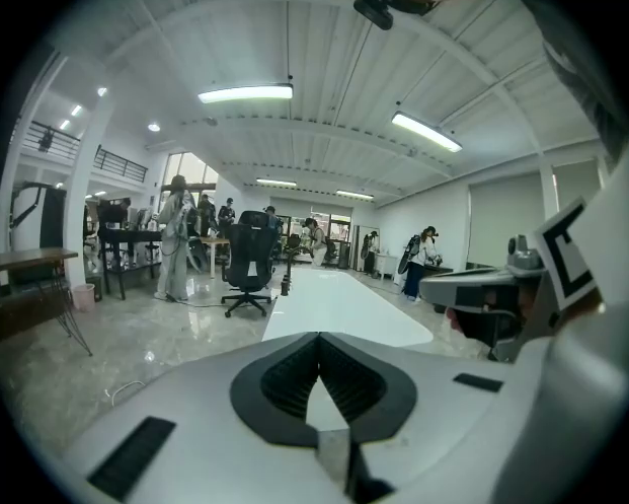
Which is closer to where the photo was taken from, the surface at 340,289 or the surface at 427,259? surface at 340,289
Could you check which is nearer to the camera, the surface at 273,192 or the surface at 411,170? surface at 411,170
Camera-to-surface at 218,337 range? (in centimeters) 117
